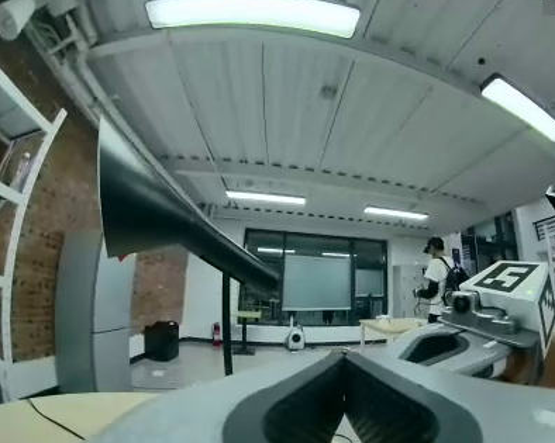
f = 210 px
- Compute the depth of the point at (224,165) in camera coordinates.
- 120.3 inches, roughly.
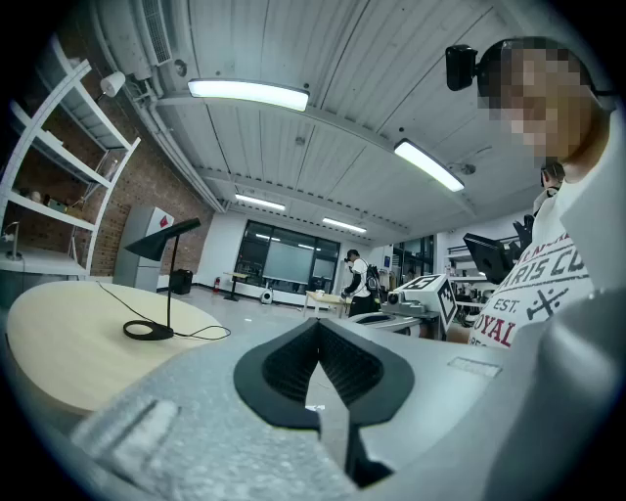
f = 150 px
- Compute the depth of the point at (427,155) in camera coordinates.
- 45.9 inches, roughly.
